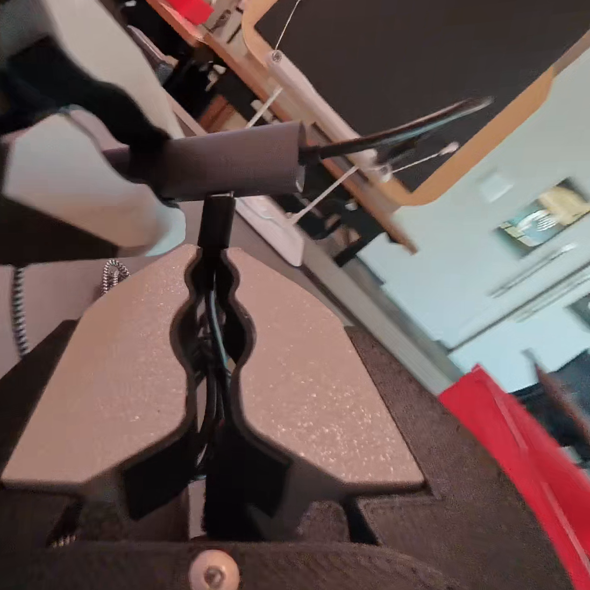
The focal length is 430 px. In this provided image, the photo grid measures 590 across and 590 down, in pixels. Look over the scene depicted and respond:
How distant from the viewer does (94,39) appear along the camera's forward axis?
110 millimetres

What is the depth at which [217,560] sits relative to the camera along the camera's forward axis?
0.172ft

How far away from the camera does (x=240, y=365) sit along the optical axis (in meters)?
0.085

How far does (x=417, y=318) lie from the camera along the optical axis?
5.328m

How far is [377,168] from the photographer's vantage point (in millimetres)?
556

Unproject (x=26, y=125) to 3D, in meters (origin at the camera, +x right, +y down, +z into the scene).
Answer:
(-0.078, -0.049, 0.110)

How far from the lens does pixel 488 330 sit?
17.383 ft

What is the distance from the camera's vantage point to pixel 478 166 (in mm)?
4690

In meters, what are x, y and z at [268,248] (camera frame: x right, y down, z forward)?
(-0.041, -0.061, 0.554)

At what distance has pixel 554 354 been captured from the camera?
5356mm

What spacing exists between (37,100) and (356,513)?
0.127m

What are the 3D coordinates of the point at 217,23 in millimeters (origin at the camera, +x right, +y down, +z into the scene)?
(-514, -1715, 2629)

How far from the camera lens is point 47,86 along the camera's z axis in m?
0.107
